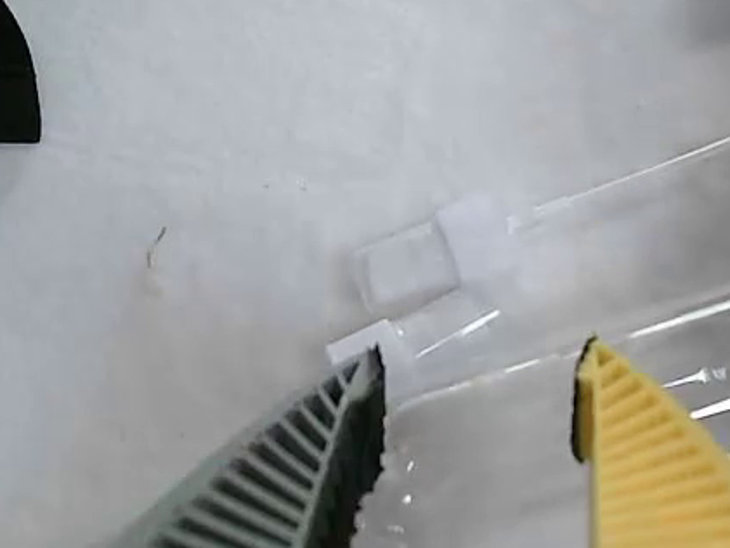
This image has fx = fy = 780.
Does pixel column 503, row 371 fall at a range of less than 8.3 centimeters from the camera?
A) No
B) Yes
A)
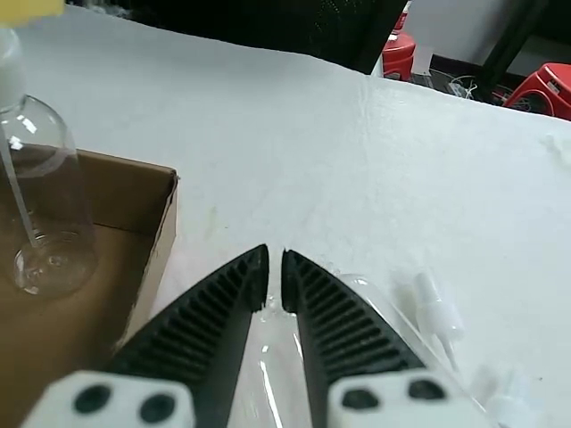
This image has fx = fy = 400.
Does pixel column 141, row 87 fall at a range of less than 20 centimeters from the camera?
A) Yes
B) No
B)
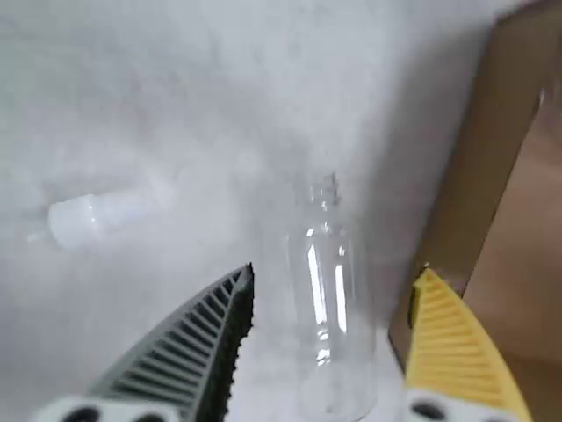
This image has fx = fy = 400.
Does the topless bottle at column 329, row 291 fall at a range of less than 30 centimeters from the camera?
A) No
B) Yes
B)
